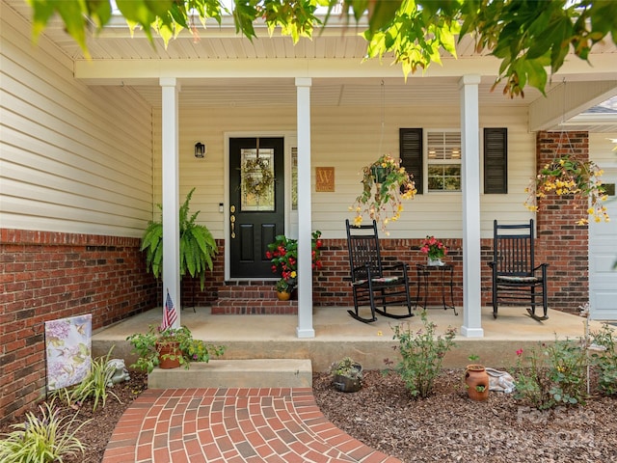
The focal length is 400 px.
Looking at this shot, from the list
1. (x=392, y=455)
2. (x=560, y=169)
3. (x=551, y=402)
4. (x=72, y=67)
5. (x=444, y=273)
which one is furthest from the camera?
(x=444, y=273)

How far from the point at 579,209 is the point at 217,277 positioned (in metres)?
4.76

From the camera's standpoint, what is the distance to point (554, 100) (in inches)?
182

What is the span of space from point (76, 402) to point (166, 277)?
44.5 inches

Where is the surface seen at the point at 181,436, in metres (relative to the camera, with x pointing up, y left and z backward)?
(-1.20, 0.74, -2.36)

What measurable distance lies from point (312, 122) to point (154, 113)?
2.07 metres

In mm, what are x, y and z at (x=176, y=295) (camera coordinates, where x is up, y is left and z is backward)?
(-567, 1164, -3559)

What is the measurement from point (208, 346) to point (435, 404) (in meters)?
1.81

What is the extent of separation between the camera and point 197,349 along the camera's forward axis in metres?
3.11

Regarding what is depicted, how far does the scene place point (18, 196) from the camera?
2.79 m

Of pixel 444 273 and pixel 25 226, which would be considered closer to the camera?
pixel 25 226

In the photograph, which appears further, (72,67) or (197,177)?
(197,177)

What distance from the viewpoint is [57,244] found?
10.4ft

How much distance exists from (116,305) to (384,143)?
3.69 metres

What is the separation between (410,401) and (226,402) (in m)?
1.28

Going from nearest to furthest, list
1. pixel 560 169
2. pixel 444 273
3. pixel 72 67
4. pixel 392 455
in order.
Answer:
pixel 392 455, pixel 72 67, pixel 560 169, pixel 444 273

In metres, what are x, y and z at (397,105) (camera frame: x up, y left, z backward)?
(1.63, -1.15, -5.20)

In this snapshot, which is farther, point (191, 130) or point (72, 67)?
point (191, 130)

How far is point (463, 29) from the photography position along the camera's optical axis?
1.41 m

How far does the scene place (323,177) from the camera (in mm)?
5191

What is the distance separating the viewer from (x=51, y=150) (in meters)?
3.18

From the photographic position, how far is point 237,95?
4773 millimetres

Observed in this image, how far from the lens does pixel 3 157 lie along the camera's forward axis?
267 cm
